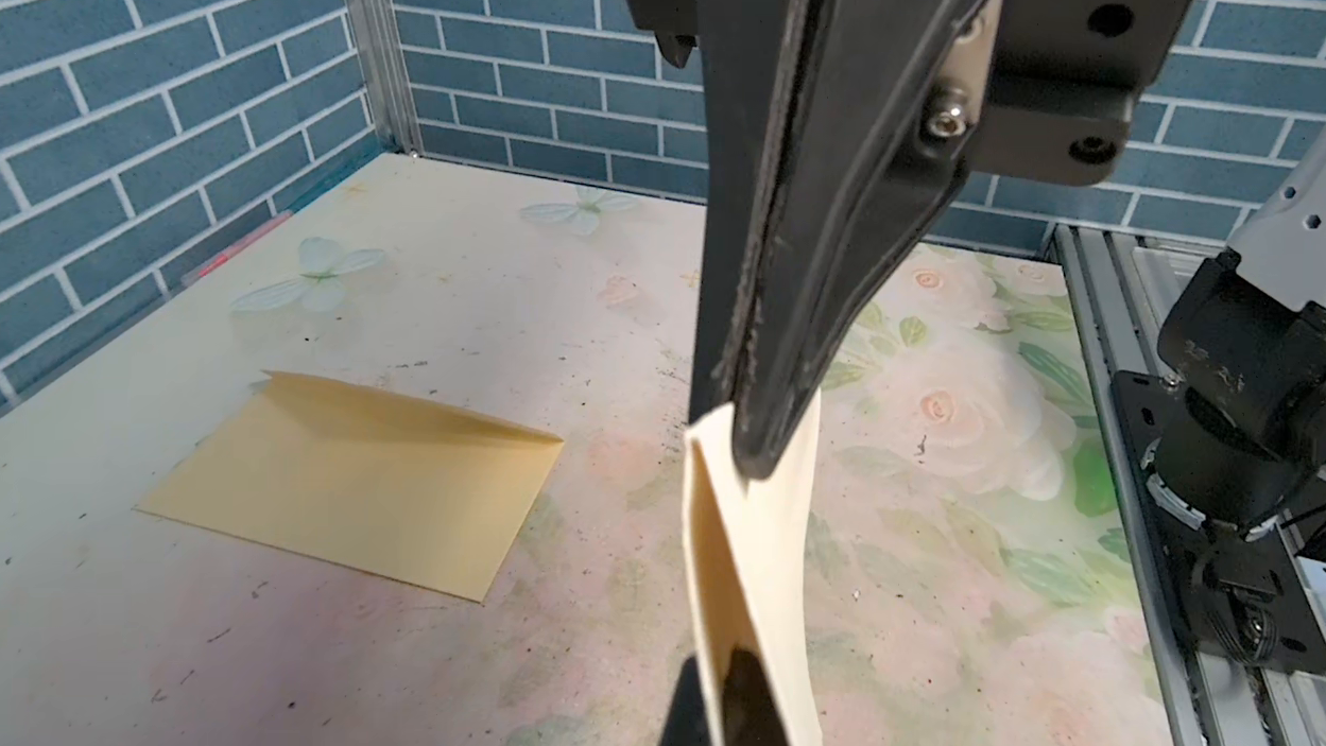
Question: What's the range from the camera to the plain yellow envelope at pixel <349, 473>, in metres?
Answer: 0.443 m

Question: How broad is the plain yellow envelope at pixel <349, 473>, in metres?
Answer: 0.118 m

